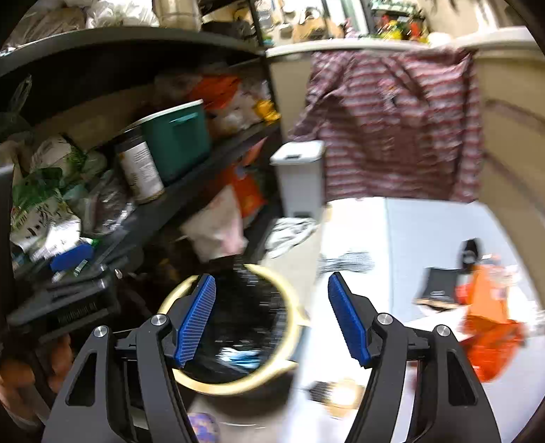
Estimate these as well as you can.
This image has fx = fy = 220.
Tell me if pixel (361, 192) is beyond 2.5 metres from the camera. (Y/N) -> N
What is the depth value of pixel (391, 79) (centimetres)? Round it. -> approx. 65 centimetres
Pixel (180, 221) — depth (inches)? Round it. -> approx. 21 inches
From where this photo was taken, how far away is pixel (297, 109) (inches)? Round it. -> approx. 36 inches
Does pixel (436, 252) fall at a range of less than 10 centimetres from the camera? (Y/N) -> N
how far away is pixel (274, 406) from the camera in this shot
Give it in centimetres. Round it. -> approx. 40 centimetres
